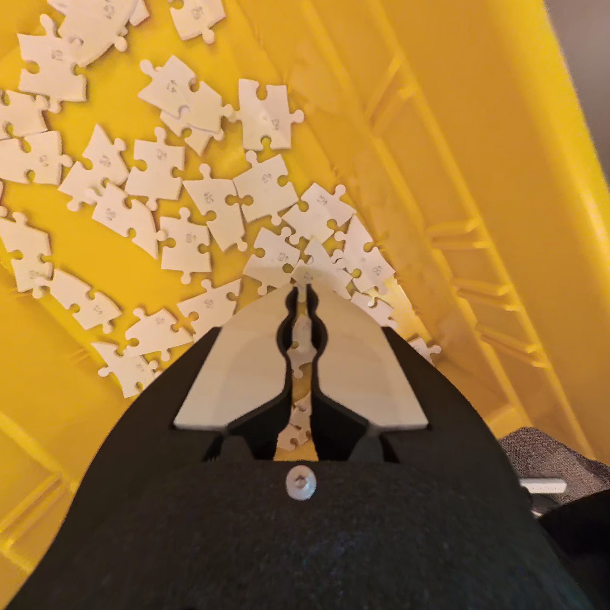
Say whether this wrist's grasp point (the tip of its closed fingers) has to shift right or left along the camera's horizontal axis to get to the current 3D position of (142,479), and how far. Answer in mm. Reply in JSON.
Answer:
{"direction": "left", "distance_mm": 32}

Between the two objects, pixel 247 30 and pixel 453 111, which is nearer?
pixel 453 111

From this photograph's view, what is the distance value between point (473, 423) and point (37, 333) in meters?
0.20

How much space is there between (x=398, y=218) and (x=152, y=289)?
5.38 inches

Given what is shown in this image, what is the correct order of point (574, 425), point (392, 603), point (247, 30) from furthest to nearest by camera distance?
point (247, 30) > point (574, 425) > point (392, 603)

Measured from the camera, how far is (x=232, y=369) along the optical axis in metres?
0.08

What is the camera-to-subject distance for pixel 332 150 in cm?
12.4

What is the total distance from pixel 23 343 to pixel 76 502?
0.437 ft

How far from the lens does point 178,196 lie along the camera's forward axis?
0.14 m

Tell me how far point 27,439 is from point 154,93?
0.17 metres

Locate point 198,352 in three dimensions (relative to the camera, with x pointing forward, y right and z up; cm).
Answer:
(8.3, -3.5, -1.6)

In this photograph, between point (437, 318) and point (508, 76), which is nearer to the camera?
point (508, 76)

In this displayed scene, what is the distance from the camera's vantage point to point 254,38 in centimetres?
12.2

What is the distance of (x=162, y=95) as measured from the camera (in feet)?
0.40

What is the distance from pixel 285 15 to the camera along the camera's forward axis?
93 millimetres

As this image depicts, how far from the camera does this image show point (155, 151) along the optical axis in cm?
13.0

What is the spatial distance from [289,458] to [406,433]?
0.14 m

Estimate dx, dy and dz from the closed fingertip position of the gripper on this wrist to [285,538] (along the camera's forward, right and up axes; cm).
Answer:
(-10.1, -0.2, -4.8)

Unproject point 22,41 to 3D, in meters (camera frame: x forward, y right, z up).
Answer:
(0.119, -0.131, 0.122)

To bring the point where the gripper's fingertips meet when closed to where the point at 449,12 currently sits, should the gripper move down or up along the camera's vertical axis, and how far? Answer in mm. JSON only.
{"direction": "up", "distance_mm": 46}

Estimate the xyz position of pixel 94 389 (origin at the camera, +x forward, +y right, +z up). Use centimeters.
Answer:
(15.1, -12.4, -5.0)

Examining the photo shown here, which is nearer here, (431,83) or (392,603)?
(392,603)

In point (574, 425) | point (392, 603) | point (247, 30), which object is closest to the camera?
point (392, 603)

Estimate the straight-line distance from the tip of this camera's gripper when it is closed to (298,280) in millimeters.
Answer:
6

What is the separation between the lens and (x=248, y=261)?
144 mm

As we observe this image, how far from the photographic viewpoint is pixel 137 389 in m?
0.16

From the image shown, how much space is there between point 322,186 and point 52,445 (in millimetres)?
185
